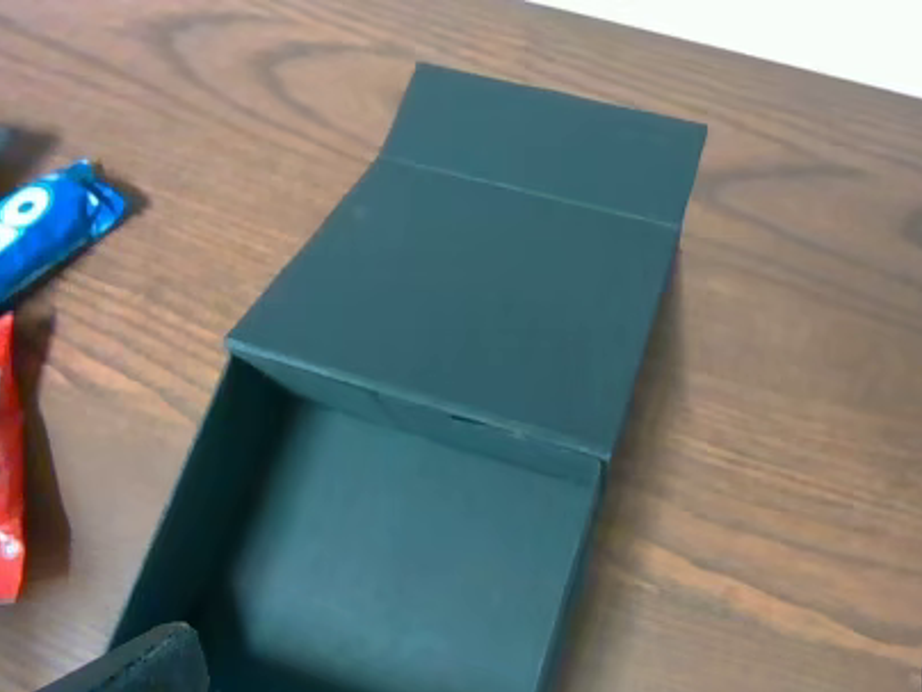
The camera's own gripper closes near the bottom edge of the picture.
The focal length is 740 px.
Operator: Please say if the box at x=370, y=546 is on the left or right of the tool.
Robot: Left, I think.
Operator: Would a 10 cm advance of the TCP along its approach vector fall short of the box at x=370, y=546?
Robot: Yes
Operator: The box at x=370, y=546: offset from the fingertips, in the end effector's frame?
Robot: It's 10.6 cm to the left, 17.5 cm down and 27.6 cm forward.
